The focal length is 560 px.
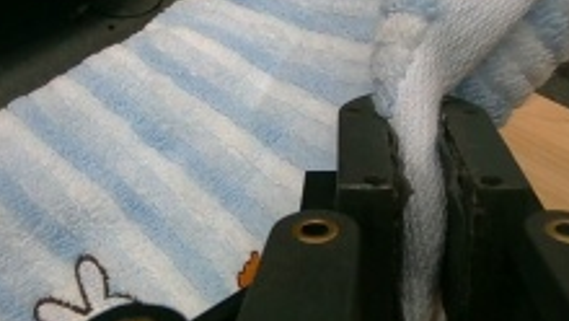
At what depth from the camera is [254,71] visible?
0.165 meters

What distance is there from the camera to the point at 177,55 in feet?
0.558

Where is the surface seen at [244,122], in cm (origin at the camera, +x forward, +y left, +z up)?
(15.2, 1.0, 1.0)

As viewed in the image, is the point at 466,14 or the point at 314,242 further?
the point at 466,14

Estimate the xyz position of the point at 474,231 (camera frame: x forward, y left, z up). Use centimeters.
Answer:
(7.5, -2.6, -1.0)

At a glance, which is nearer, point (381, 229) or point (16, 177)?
point (381, 229)

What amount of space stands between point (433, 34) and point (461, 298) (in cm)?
4.8

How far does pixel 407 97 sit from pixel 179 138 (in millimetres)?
75

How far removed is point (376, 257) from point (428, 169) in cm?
1.9

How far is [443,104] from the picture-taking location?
10.3 centimetres

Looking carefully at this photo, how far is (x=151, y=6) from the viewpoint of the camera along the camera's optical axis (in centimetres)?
162.0

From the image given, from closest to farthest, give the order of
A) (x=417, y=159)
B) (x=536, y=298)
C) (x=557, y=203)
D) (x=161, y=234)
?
(x=536, y=298) < (x=417, y=159) < (x=161, y=234) < (x=557, y=203)

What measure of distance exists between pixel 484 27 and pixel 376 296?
51 millimetres

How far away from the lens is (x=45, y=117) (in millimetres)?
159

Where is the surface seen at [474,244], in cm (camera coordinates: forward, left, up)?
(7.5, -2.6, -1.1)

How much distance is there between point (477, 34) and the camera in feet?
0.318

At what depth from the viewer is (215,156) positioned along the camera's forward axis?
147mm

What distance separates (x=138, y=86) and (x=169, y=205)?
0.044m

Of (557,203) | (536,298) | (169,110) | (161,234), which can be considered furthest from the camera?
(557,203)

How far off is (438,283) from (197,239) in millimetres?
61

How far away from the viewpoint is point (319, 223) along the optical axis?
7.3 centimetres

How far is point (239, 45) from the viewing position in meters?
0.171
